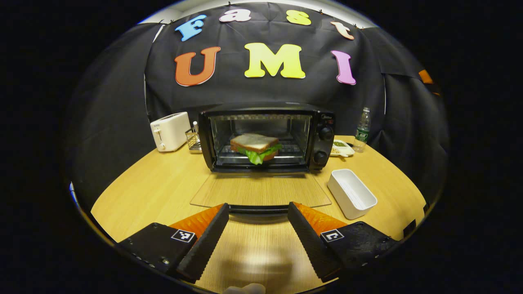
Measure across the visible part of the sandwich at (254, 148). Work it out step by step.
Actual size: about 13.7 cm
Edges: (230, 144), (277, 153)
Size in the image = sqrt((277 - 230)^2 + (153 - 144)^2) = 48 px
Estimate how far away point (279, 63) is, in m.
0.543
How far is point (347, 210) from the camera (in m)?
0.182
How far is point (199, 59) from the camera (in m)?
0.511
